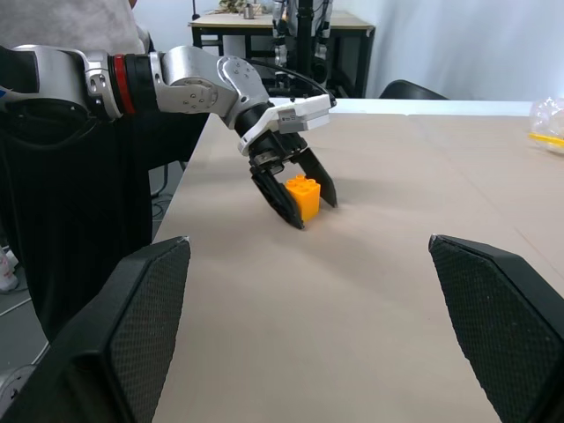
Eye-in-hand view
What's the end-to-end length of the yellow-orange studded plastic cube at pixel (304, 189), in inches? 1.8
